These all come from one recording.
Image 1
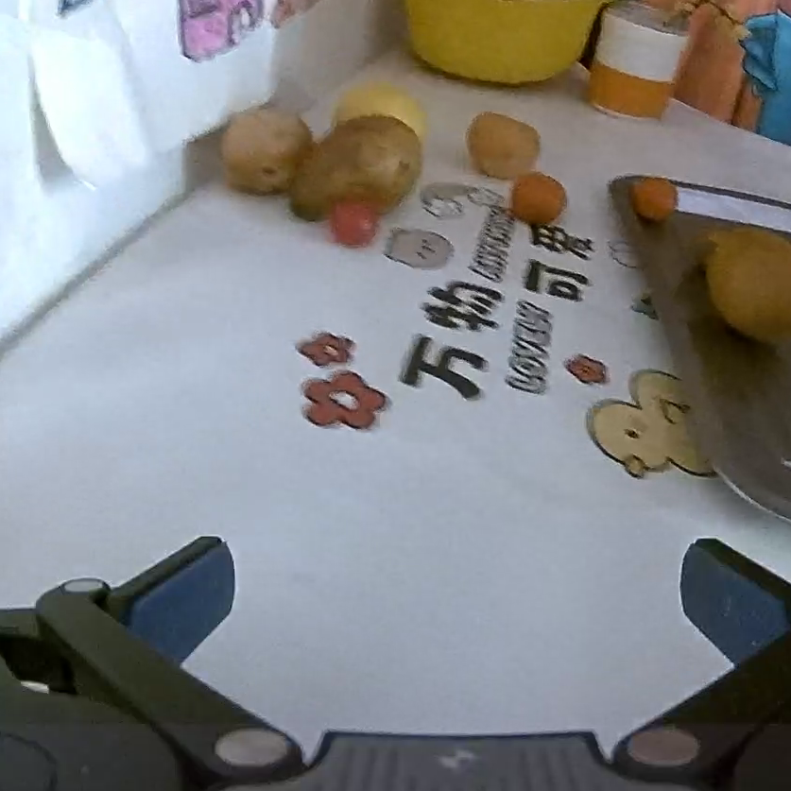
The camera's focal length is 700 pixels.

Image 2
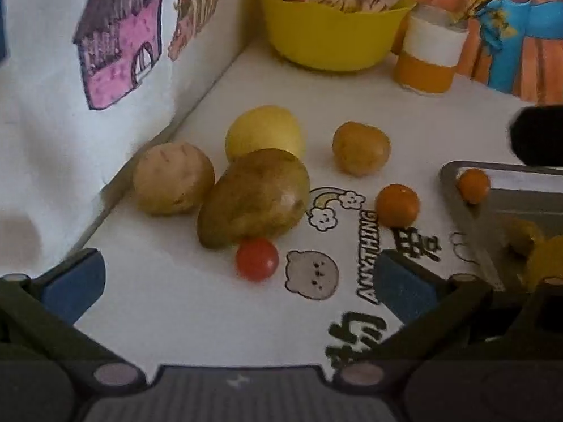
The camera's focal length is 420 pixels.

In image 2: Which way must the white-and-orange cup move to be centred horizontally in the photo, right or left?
left

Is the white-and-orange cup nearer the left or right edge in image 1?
right

